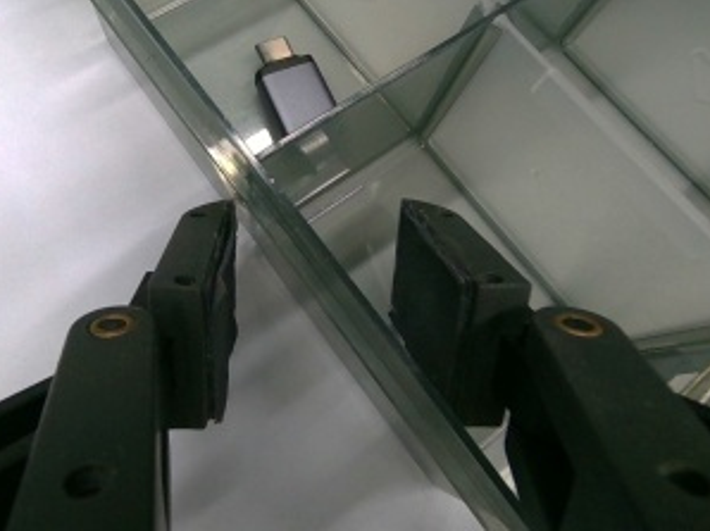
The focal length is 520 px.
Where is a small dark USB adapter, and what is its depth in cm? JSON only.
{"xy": [296, 96], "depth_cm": 11.4}
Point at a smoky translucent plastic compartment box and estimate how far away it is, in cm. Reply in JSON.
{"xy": [563, 89], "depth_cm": 8.0}
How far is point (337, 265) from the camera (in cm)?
6.7
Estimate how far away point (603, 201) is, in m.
0.086
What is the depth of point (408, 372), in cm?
6.0
